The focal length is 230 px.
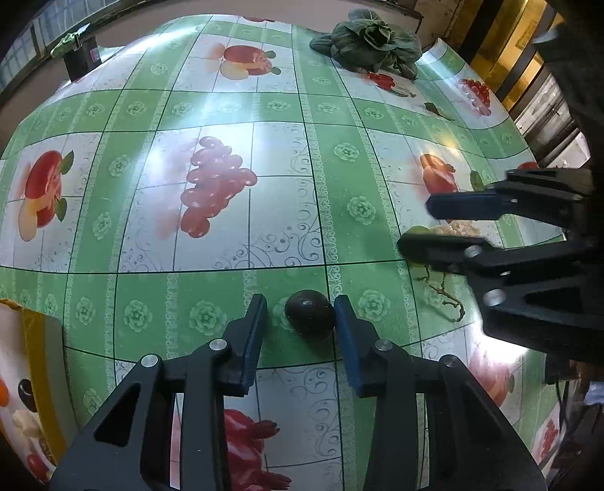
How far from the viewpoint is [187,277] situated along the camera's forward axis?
5.13 inches

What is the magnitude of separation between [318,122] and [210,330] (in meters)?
0.196

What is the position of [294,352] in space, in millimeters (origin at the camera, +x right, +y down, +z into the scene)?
(-3, 60, 123)

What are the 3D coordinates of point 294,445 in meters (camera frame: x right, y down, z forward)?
(-0.003, 0.117, 0.100)

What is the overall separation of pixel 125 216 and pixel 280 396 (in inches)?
6.44

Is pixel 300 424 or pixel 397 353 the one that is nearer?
pixel 397 353

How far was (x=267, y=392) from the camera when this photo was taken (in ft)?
0.367

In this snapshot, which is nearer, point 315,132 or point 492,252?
point 492,252

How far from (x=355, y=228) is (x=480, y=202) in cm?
8.7

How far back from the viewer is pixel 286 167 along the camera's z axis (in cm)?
17.0

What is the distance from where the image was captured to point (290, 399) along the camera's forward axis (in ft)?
0.367

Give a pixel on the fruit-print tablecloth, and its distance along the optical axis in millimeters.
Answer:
(242, 113), 192 millimeters

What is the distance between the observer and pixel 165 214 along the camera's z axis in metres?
0.144

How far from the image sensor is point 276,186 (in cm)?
16.2

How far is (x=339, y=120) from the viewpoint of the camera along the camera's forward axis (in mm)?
205

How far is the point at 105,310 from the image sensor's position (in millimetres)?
113

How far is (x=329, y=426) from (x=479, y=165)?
32.9 centimetres

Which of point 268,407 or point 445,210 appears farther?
point 445,210
